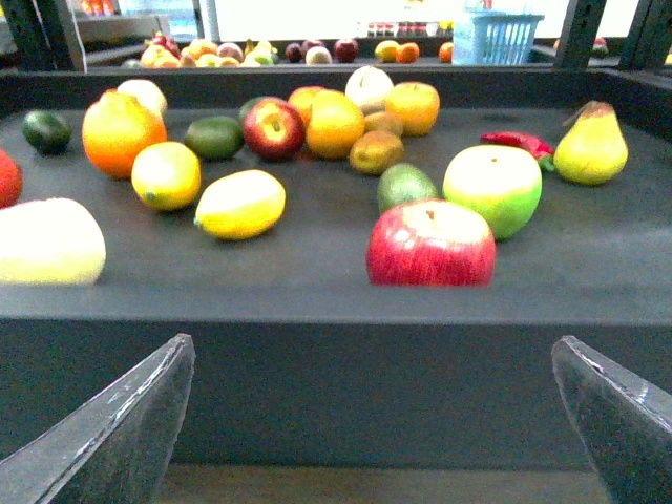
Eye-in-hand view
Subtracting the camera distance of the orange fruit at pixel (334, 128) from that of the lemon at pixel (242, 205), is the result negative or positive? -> negative
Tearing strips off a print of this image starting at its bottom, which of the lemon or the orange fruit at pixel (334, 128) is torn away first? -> the lemon
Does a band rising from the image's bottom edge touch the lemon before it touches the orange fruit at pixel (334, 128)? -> yes
